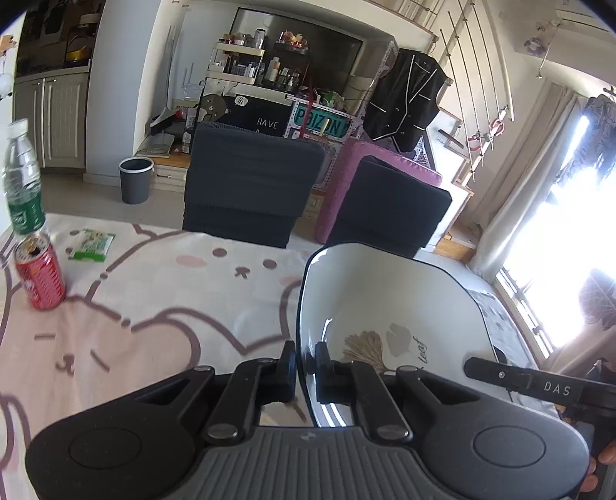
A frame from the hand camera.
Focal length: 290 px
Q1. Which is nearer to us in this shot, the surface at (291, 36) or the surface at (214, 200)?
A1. the surface at (214, 200)

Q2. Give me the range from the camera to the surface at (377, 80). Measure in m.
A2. 1.47 metres

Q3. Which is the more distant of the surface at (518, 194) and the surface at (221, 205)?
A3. the surface at (518, 194)

